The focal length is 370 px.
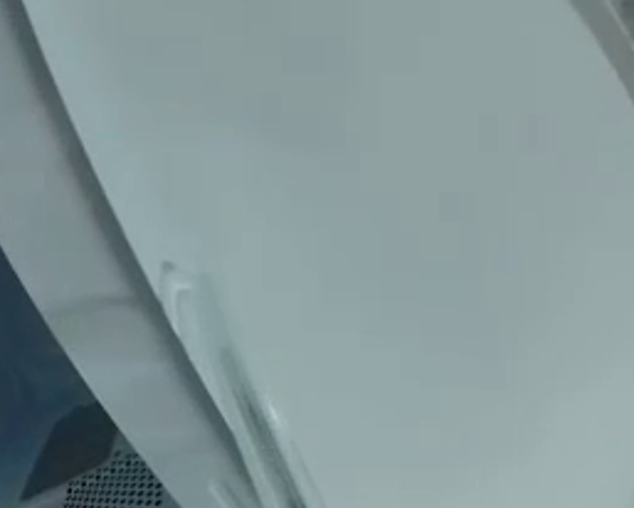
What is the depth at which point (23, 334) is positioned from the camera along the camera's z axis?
0.293 metres

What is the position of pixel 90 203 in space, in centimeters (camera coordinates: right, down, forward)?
(-6.0, -1.6, 9.5)

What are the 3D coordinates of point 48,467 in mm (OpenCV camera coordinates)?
(-178, 124, 182)

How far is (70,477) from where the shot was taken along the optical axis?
0.163 metres

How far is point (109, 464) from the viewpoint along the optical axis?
16.2 centimetres

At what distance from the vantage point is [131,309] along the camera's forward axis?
0.326 ft

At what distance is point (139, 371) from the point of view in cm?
10.1

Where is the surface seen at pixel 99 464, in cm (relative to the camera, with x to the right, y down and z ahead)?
(-12.4, 10.9, 16.6)

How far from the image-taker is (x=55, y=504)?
0.464 ft

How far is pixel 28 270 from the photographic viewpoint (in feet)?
0.290

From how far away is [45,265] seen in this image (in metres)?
0.091

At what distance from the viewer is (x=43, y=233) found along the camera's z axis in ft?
0.296
